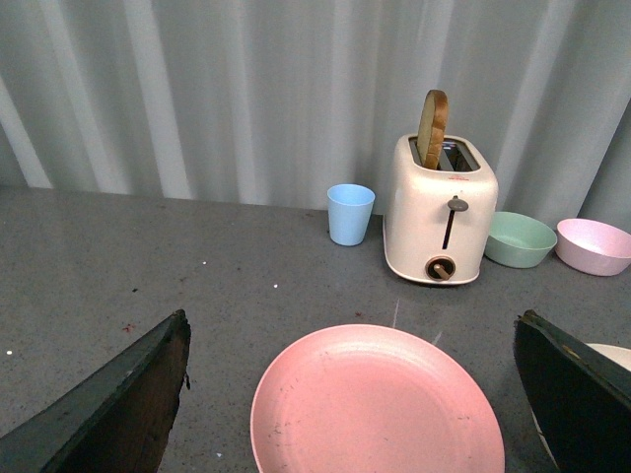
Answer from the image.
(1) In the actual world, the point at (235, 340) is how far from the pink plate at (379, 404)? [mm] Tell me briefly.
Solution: About 181 mm, straight-line.
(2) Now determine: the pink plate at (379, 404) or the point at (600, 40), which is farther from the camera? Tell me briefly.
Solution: That's the point at (600, 40).
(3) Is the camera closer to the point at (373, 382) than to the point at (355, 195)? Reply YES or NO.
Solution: YES
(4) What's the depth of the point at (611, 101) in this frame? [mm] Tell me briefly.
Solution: I'd say 580 mm.
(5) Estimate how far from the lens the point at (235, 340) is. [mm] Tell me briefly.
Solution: Depth: 467 mm.
